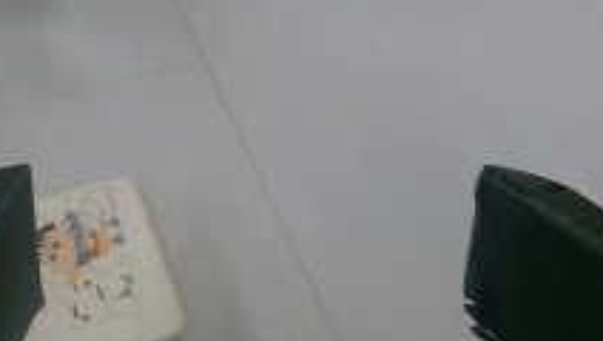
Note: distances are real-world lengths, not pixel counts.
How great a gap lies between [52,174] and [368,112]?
11.4cm

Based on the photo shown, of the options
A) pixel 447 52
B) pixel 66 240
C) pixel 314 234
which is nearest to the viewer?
pixel 66 240

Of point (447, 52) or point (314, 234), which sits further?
point (447, 52)

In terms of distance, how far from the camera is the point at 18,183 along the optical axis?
8.4cm

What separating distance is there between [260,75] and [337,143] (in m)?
0.041

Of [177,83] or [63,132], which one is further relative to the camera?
[177,83]

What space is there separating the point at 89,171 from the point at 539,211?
0.491ft

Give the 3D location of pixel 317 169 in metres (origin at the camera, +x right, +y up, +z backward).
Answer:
(0.004, 0.000, -0.213)

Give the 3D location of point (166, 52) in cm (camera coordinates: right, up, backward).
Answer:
(-5.3, 4.6, -23.6)

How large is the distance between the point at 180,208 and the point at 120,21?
3.69 inches

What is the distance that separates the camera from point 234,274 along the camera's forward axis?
0.605ft

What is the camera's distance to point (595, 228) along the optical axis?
83 mm

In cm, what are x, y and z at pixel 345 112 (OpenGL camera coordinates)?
(1.5, 2.1, -23.1)

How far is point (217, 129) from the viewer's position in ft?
0.711

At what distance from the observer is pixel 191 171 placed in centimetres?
20.4

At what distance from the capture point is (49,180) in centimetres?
19.3

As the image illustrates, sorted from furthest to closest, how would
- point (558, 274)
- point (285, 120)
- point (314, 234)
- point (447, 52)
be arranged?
point (447, 52), point (285, 120), point (314, 234), point (558, 274)

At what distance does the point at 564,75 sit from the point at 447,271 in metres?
0.107

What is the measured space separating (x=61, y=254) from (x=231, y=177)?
0.202 feet

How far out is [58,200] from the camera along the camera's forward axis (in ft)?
0.599

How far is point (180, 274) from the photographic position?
18.2 cm

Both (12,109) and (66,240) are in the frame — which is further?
(12,109)

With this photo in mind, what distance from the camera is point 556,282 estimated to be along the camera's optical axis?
0.279ft
